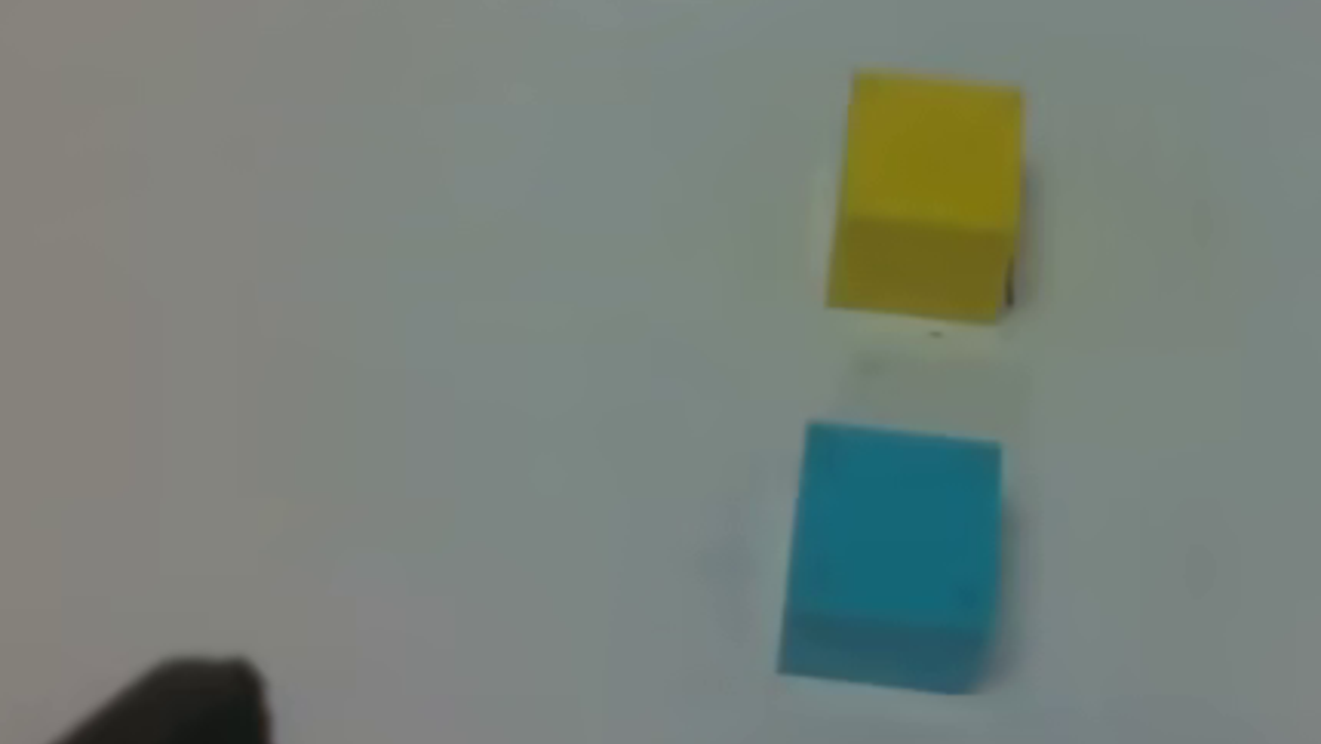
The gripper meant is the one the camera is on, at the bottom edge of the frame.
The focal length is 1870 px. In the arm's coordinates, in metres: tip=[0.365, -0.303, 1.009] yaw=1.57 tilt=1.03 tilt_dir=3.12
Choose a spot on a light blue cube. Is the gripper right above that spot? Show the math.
Light blue cube: at (895, 558)
Going straight down, the gripper lands: below the image
Gap right in the image ≈ 0.021 m
Gap up in the image ≈ 0.117 m
Image right, in the arm's axes = (cos(yaw), sin(yaw)) = (cos(1.57), sin(1.57)) = (0.001, 1.000)
Image up, in the arm's axes = (-sin(yaw), cos(yaw)) = (-1.000, 0.001)
Move = gap right × image right + gap up × image up = 0.021 × (0.001, 1.000) + 0.117 × (-1.000, 0.001) = (-0.117, 0.021) m
New position = tip + move = (0.365, -0.303) + (-0.117, 0.021) = (0.248, -0.282) m
Distance to move = √((-0.117)² + 0.021²) = 0.119 m
Lined up (within 0.02 m)? 0.119 ≥ 0.02, so no
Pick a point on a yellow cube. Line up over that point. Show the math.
Yellow cube: at (932, 195)
Going straight down, the gripper lands: below the image
Gap right in the image ≈ 0.031 m
Gap up in the image ≈ 0.201 m
Image right, in the arm's axes = (cos(yaw), sin(yaw)) = (cos(1.57), sin(1.57)) = (0.001, 1.000)
Image up, in the arm's axes = (-sin(yaw), cos(yaw)) = (-1.000, 0.001)
Move = gap right × image right + gap up × image up = 0.031 × (0.001, 1.000) + 0.201 × (-1.000, 0.001) = (-0.201, 0.031) m
New position = tip + move = (0.365, -0.303) + (-0.201, 0.031) = (0.164, -0.272) m
Distance to move = √((-0.201)² + 0.031²) = 0.203 m
Lined up before moving (within 0.02 m)? 0.203 ≥ 0.02, so no
